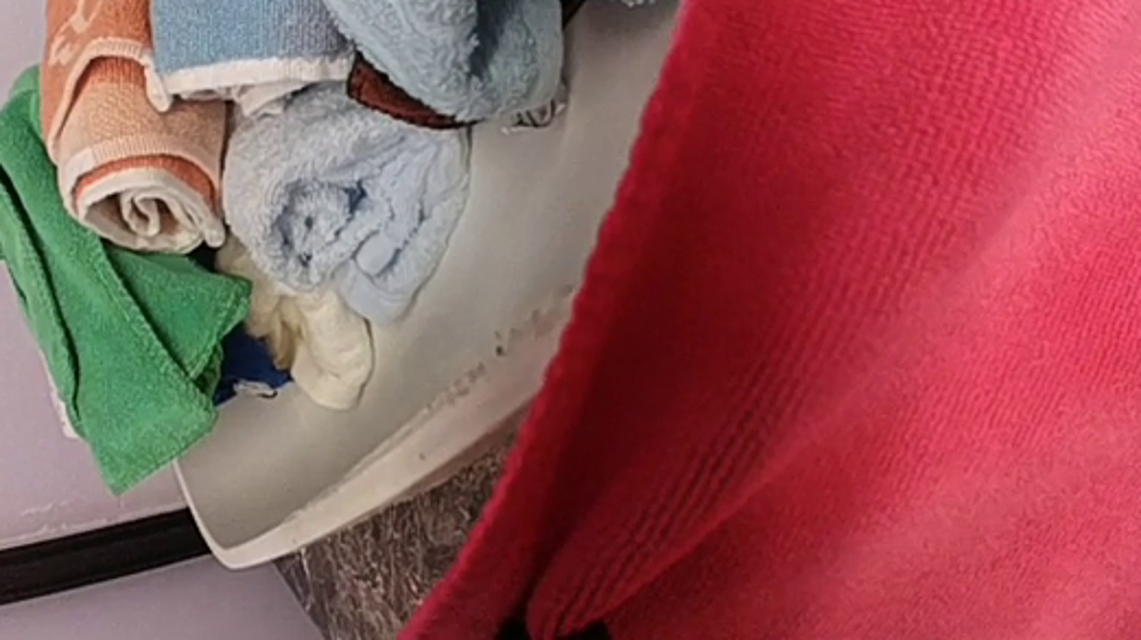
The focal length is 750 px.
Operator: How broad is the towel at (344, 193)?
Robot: 3.0 inches
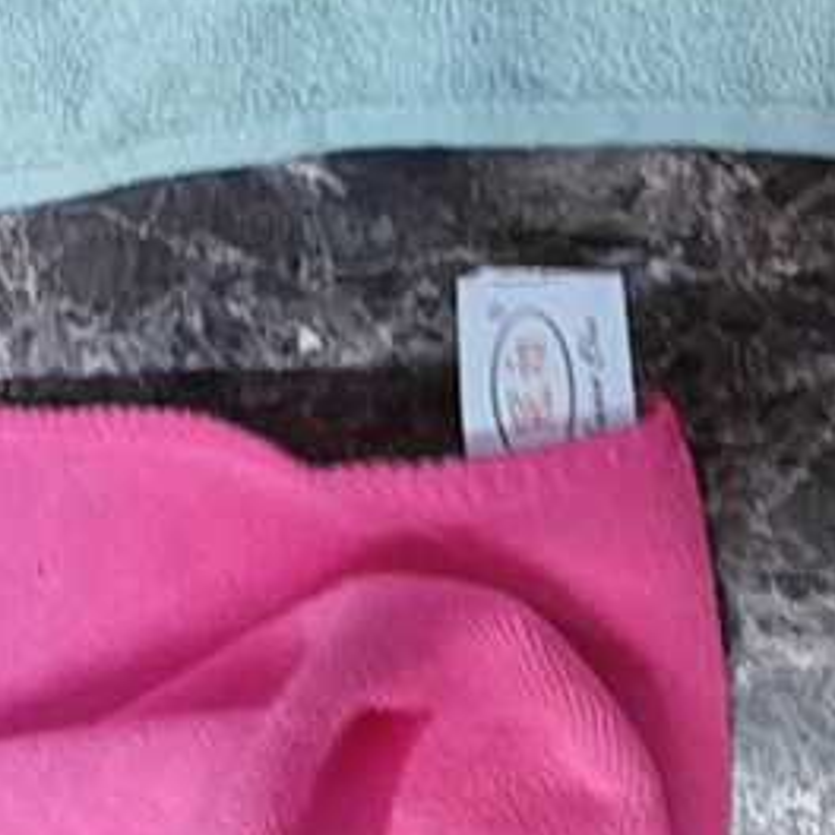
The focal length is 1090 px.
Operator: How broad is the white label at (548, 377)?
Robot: 1.0 inches
